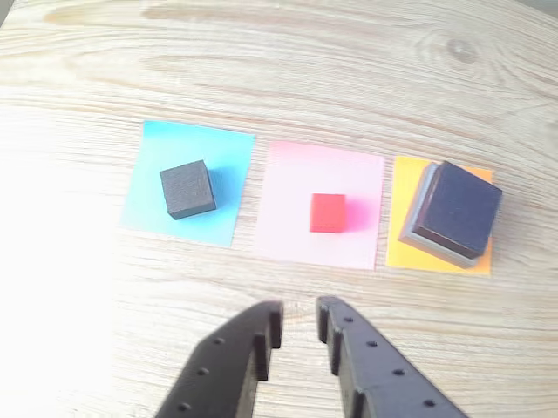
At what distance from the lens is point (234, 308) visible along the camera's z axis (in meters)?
0.328

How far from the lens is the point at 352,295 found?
1.089 feet

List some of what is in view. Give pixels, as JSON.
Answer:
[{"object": "orange paper square", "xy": [401, 186]}, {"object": "blue paper square", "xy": [153, 166]}, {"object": "pink paper square", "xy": [288, 236]}, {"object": "slightly larger grey block", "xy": [427, 243]}, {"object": "dark block", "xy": [461, 210]}]

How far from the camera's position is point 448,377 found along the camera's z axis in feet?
1.029

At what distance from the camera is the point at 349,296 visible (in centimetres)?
33.2

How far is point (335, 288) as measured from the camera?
0.334m

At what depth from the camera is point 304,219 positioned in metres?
0.357
